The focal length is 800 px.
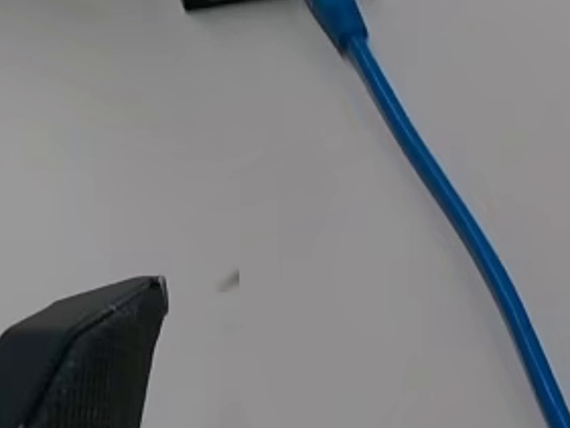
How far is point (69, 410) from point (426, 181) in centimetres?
14.9

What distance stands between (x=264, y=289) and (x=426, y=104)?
79 millimetres

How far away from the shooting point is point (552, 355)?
0.585 ft

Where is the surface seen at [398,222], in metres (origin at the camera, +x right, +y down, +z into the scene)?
(0.029, 0.002, 0.203)

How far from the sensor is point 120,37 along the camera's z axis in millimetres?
243

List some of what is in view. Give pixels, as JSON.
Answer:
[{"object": "cable", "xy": [502, 289]}]

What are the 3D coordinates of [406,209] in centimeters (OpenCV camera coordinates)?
(3.2, -0.1, 20.6)

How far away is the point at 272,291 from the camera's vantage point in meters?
0.19

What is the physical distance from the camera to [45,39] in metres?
0.24

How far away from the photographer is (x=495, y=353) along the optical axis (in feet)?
0.59

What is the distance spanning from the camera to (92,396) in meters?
0.08

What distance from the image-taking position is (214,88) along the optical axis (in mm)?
231

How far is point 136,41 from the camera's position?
9.52 inches
